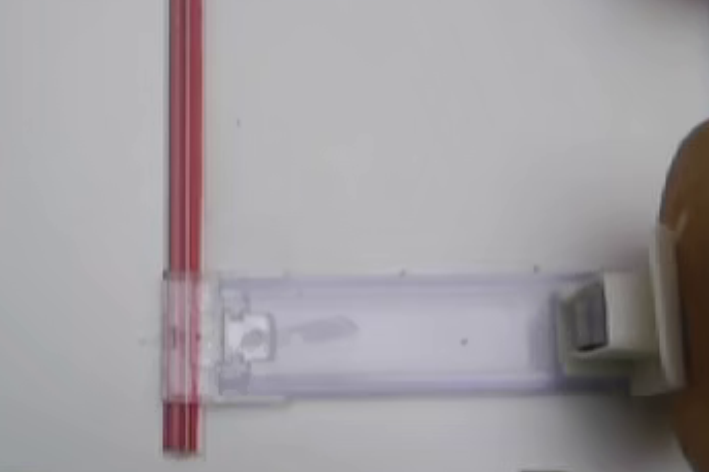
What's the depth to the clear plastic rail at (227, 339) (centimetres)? About 29.7 cm.
